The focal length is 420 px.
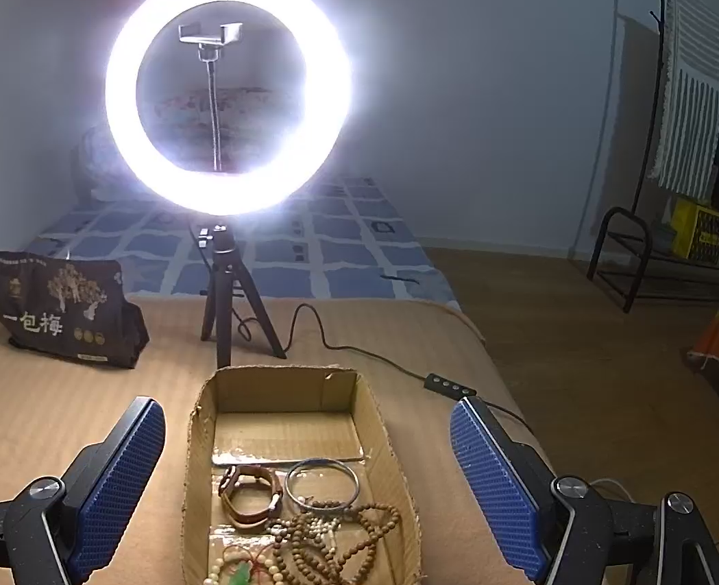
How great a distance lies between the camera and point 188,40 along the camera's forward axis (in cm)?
33.8

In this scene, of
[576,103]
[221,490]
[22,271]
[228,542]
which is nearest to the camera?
[228,542]

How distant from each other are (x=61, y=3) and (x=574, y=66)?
6.566 feet

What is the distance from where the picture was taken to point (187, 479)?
0.295 m

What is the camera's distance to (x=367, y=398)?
0.427 metres

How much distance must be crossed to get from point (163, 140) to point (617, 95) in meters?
2.114

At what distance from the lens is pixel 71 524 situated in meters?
0.058

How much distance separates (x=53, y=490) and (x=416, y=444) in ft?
1.398

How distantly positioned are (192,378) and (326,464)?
0.685 feet

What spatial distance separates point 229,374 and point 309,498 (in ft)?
0.510

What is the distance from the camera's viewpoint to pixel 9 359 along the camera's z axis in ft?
1.436

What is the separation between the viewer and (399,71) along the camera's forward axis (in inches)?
59.69

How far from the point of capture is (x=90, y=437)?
1.215ft

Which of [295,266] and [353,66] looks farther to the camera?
[353,66]

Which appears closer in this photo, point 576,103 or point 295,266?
point 295,266

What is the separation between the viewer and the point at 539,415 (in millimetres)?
998

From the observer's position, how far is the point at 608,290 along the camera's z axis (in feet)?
5.702

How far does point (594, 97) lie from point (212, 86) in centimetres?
194.8

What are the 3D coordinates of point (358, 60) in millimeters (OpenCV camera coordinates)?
(16, -901, 1472)

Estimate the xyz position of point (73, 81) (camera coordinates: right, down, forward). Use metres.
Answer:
(-0.832, -0.637, 0.929)

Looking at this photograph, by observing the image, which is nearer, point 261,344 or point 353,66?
point 261,344

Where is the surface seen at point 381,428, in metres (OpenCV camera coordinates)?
(0.023, 0.128, 0.385)

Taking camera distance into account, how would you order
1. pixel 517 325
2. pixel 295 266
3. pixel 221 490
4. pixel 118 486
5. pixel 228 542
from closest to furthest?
1. pixel 118 486
2. pixel 228 542
3. pixel 221 490
4. pixel 295 266
5. pixel 517 325
